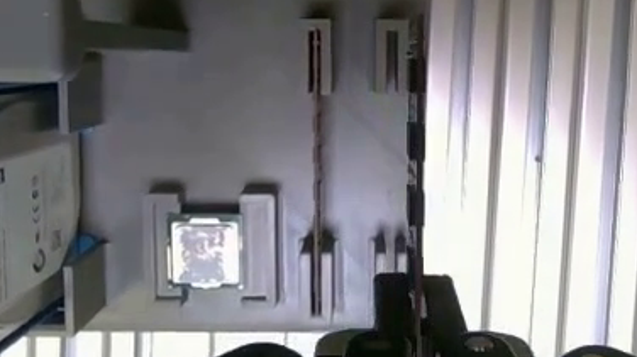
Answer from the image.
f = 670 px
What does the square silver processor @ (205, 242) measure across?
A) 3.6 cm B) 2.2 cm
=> A
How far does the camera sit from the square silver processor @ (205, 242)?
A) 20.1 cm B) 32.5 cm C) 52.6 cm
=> B
